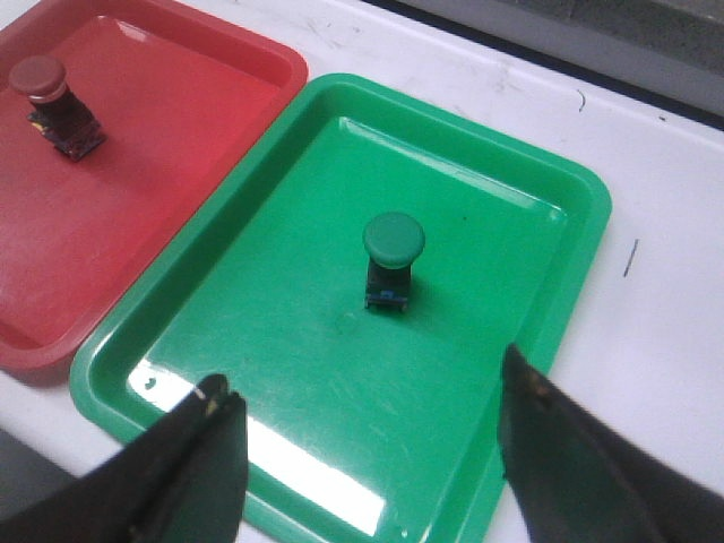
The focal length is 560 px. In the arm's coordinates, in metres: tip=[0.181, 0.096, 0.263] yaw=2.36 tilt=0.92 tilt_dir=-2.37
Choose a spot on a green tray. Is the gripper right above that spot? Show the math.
Green tray: at (373, 402)
Spot straight below the gripper: (366, 538)
Gap right in the image ~ 0.006 m
Gap up in the image ~ 0.078 m
Image right, in the arm's axes = (cos(yaw), sin(yaw)) = (cos(2.36), sin(2.36)) = (-0.710, 0.704)
Image up, in the arm's axes = (-sin(yaw), cos(yaw)) = (-0.704, -0.710)
Move = gap right * image right + gap up * image up = 0.006 * (-0.710, 0.704) + 0.078 * (-0.704, -0.710) = (-0.059, -0.051) m
Goal = tip + move = (0.181, 0.096) + (-0.059, -0.051) = (0.122, 0.045) m
Distance to move = sqrt((-0.059)**2 + (-0.051)**2) = 0.078 m
Lined up (within 0.02 m)? 0.078 >= 0.02, so no
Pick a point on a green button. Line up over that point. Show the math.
Green button: at (393, 234)
Spot straight below the gripper: (366, 538)
Gap right in the image ~ 0.019 m
Gap up in the image ~ 0.155 m
Image right, in the arm's axes = (cos(yaw), sin(yaw)) = (cos(2.36), sin(2.36)) = (-0.710, 0.704)
Image up, in the arm's axes = (-sin(yaw), cos(yaw)) = (-0.704, -0.710)
Move = gap right * image right + gap up * image up = 0.019 * (-0.710, 0.704) + 0.155 * (-0.704, -0.710) = (-0.123, -0.097) m
Goal = tip + move = (0.181, 0.096) + (-0.123, -0.097) = (0.058, -0.001) m
Distance to move = sqrt((-0.123)**2 + (-0.097)**2) = 0.157 m
Lined up before moving (within 0.02 m)? 0.157 >= 0.02, so no
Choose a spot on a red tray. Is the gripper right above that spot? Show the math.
Red tray: at (184, 87)
Spot straight below the gripper: (366, 538)
Gap right in the image ~ -0.153 m
Gap up in the image ~ 0.357 m
Image right, in the arm's axes = (cos(yaw), sin(yaw)) = (cos(2.36), sin(2.36)) = (-0.710, 0.704)
Image up, in the arm's axes = (-sin(yaw), cos(yaw)) = (-0.704, -0.710)
Move = gap right * image right + gap up * image up = -0.153 * (-0.710, 0.704) + 0.357 * (-0.704, -0.710) = (-0.143, -0.361) m
Goal = tip + move = (0.181, 0.096) + (-0.143, -0.361) = (0.038, -0.265) m
Distance to move = sqrt((-0.143)**2 + (-0.361)**2) = 0.388 m
Lined up (within 0.02 m)? 0.388 >= 0.02, so no
